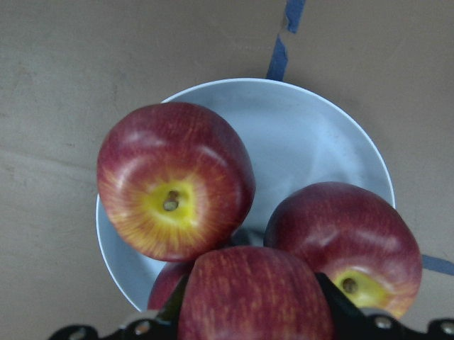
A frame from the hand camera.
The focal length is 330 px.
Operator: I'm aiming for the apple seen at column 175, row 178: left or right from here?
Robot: Left.
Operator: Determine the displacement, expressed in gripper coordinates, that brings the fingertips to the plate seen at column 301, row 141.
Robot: 3.3 centimeters to the right / 7.1 centimeters up / 5.0 centimeters forward.
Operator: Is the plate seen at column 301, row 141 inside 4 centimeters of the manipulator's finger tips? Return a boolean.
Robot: False
